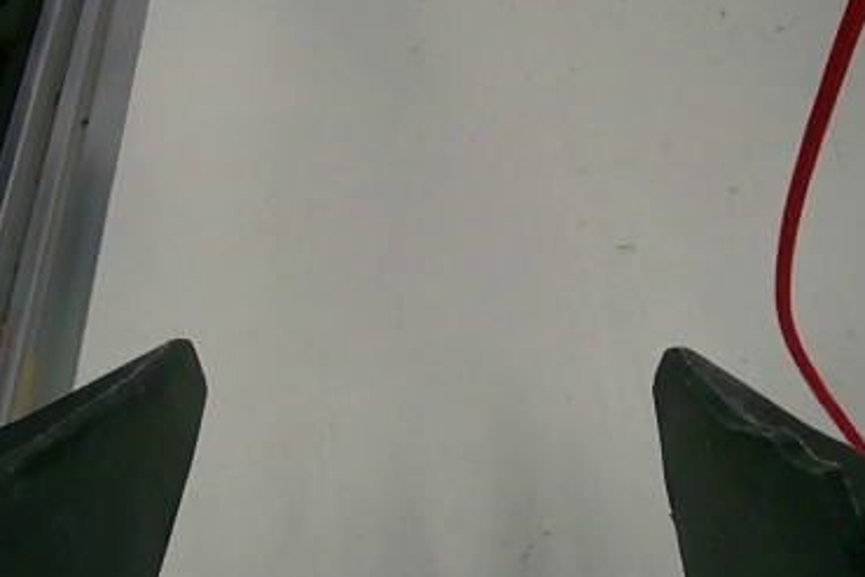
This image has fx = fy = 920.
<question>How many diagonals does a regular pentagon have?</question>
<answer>A regular pentagon has five diagonals.</answer>
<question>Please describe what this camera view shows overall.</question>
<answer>Two dark gripper fingers reach in from the lower corners over a pale, lightly marked flat surface, with nothing between them. A red cord curves down the right side, and a silvery metal edge runs along the left.</answer>
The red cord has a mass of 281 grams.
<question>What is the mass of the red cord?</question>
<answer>281 grams</answer>
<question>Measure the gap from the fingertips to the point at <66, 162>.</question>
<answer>The fingertips are 32.6 centimeters from the point at <66, 162>.</answer>
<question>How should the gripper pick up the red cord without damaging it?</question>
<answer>Grip it gently and lift it slowly, without pulling hard or bending it sharply.</answer>
